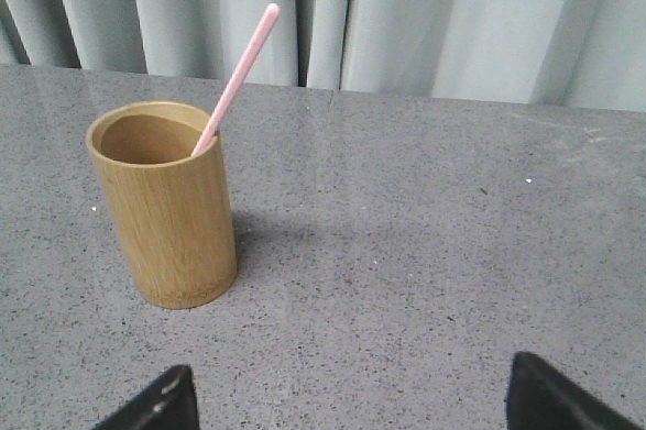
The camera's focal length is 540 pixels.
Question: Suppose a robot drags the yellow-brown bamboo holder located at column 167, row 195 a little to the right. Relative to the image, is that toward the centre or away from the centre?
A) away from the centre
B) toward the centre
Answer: B

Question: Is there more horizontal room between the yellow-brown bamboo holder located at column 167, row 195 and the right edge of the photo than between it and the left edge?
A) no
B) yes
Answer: B

